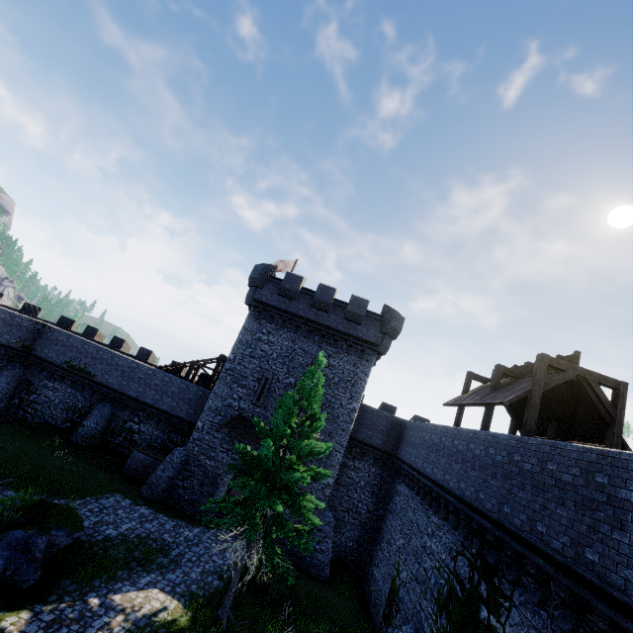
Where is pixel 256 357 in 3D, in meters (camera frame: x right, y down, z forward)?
(-4.26, 2.92, 22.55)

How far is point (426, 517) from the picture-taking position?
50.0 feet

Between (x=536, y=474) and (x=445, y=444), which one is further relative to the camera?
(x=445, y=444)

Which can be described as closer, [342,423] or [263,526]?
[263,526]

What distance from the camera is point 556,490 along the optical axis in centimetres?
775

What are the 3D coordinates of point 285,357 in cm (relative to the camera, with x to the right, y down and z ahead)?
(-222, 292, 2252)

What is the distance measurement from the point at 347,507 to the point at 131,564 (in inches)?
545

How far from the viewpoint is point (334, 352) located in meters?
22.6

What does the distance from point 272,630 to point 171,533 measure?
7044 millimetres

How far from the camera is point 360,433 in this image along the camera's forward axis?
76.5ft

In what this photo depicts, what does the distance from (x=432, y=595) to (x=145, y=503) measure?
15.6 m

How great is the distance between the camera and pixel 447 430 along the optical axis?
15281 millimetres

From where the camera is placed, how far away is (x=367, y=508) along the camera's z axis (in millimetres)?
22391

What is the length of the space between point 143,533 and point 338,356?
14.5 m

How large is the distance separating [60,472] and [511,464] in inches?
885

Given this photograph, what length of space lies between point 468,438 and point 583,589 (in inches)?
264

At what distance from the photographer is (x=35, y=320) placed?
86.3ft

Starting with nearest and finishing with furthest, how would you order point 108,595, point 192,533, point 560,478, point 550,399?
1. point 560,478
2. point 108,595
3. point 550,399
4. point 192,533

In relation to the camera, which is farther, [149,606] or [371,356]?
[371,356]

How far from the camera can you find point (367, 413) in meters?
23.7

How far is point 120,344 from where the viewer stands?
100 feet

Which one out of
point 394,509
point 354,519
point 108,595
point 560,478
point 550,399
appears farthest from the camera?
point 354,519

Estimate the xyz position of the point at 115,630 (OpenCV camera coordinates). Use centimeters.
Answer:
(-632, 986, 994)
